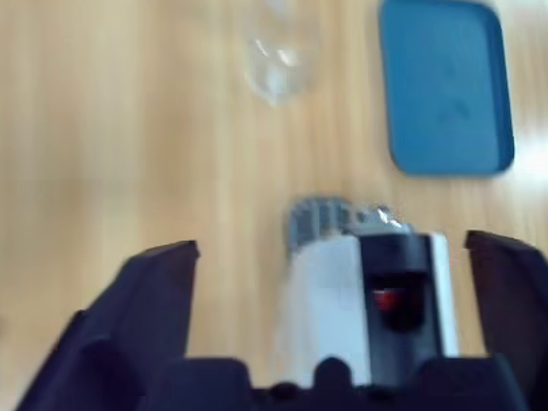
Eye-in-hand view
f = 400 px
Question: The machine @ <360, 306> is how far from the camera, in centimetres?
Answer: 22.8 centimetres

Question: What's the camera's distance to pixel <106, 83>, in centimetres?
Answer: 46.8 centimetres

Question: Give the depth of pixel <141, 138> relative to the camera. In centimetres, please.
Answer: 45.9 centimetres

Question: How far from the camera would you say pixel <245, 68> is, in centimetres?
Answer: 49.0 centimetres

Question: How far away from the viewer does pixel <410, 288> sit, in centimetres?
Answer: 23.8 centimetres

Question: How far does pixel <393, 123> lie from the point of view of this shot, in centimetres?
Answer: 49.0 centimetres

